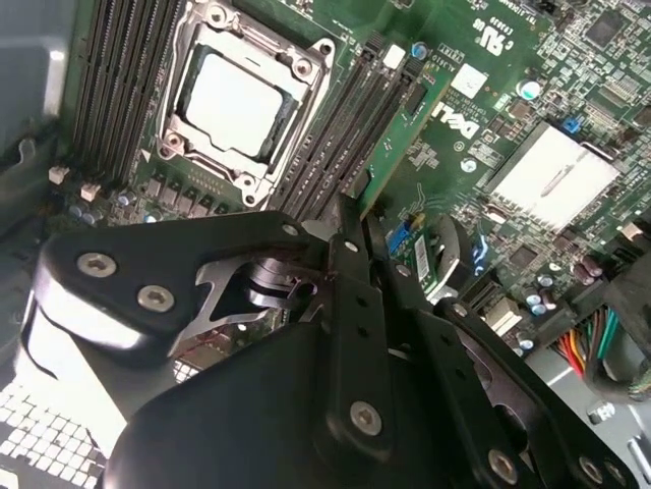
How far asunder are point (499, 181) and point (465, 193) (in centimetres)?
1.9

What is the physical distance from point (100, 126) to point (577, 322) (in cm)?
29.2

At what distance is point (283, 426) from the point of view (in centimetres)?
6.6

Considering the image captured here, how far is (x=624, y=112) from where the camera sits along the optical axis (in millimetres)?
188

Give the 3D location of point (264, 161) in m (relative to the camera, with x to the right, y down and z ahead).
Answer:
(-0.032, -0.044, 0.222)

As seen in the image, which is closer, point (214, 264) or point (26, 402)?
point (214, 264)

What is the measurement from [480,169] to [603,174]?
0.057 m

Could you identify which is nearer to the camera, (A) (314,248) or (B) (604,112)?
(A) (314,248)

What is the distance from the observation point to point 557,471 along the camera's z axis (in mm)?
81

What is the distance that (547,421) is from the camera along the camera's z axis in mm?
91

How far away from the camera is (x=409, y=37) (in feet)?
0.609

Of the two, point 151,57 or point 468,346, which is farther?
point 151,57

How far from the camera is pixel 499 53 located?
184 millimetres

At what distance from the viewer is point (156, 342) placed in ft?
0.228

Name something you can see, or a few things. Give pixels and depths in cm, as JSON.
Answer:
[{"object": "socket", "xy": [239, 102], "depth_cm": 20.6}, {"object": "ram", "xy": [396, 138], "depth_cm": 16.7}]

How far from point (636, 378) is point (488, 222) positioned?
0.100 m

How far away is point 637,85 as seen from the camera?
18.2 centimetres

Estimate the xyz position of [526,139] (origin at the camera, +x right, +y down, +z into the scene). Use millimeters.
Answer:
(101, -51, 199)
